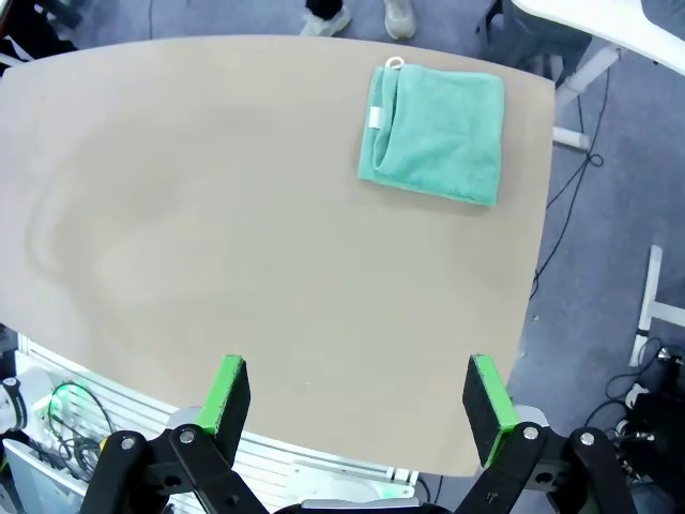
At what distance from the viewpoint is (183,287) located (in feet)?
1.798

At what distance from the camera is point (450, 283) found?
497mm

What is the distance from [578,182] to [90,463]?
183.7 centimetres

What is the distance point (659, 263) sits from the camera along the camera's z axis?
1220 mm

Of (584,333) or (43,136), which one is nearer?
(43,136)

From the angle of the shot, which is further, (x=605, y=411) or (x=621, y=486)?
(x=605, y=411)

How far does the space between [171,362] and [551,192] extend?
135.7 centimetres

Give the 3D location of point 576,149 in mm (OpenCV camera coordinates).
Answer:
(902, -449, 1277)

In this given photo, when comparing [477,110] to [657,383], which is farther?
[657,383]

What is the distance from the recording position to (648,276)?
1.239m

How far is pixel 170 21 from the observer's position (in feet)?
4.844

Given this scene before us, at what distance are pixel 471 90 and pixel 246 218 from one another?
13.90 inches

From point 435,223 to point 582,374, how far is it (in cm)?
127.3

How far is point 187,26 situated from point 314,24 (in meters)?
0.692

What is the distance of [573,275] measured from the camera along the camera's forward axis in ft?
4.285

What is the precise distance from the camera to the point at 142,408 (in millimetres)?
730

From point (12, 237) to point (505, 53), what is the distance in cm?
144.1

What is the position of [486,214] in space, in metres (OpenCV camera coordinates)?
(0.187, -0.066, 0.486)

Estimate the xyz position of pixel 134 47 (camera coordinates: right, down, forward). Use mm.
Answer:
(-376, -389, 546)

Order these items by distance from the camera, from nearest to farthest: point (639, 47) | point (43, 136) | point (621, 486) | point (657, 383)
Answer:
point (621, 486)
point (639, 47)
point (43, 136)
point (657, 383)

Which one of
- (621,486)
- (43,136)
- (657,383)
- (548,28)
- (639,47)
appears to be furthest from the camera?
(657,383)

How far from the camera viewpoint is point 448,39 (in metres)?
1.320

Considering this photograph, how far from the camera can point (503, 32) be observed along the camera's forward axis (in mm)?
987
